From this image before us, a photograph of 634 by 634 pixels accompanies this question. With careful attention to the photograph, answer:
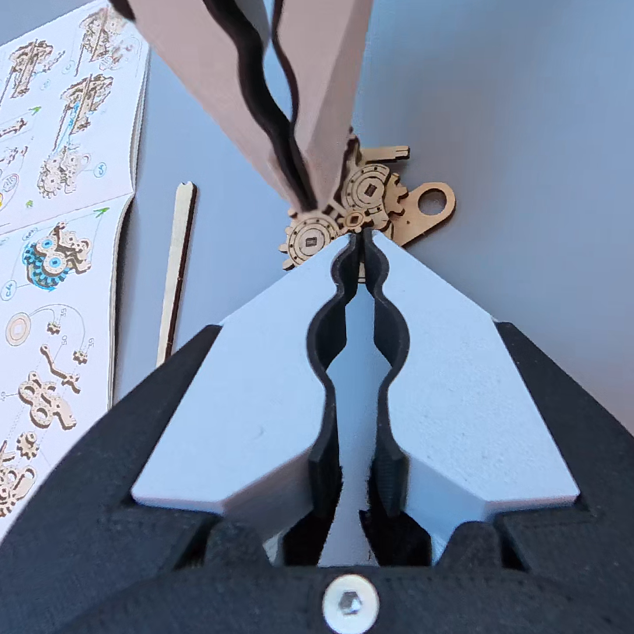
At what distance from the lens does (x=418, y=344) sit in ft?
0.295

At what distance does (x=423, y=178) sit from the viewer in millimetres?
165

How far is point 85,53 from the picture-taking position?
281 millimetres

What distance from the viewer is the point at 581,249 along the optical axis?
0.135 m

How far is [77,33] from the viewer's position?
29.1 cm

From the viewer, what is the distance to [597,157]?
5.46 inches

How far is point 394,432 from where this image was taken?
74mm

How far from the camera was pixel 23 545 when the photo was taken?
6.7 centimetres
